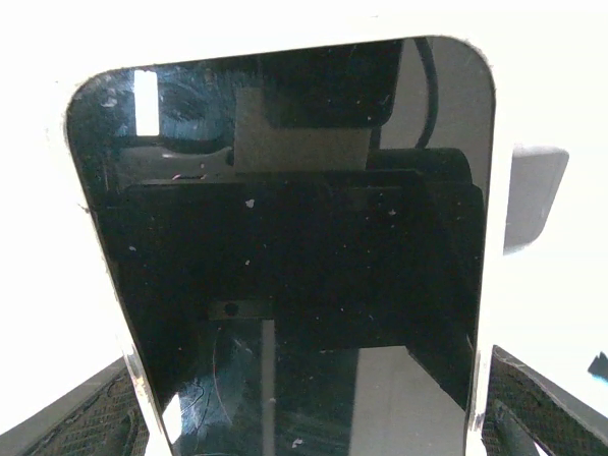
| depth reading for pixel (106,237) (cm) | 8 |
| true distance pixel (260,402) to the phone at (289,260) (cm) | 4 |
| point-to-point distance pixel (426,293)–pixel (298,57) (cm) | 6 |
| extra depth of pixel (426,293) over pixel (298,57) (cm) | 2 |
| the phone at (289,260) z-depth (cm) | 9 |
| nearer item, pixel (260,402) vs pixel (332,75) | pixel (332,75) |
| pixel (222,388) depth estimate (cm) | 10 |
| pixel (202,231) distance from viewpoint (cm) | 8 |
